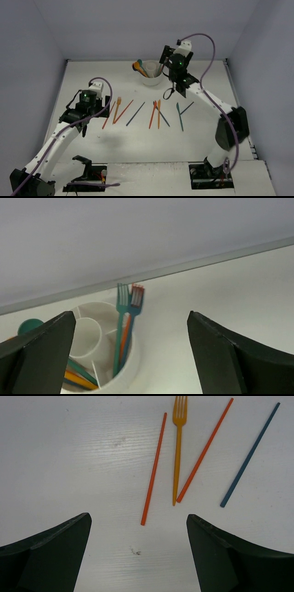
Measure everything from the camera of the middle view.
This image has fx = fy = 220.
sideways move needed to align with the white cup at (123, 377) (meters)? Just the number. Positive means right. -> -0.01
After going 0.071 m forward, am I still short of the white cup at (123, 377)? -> no
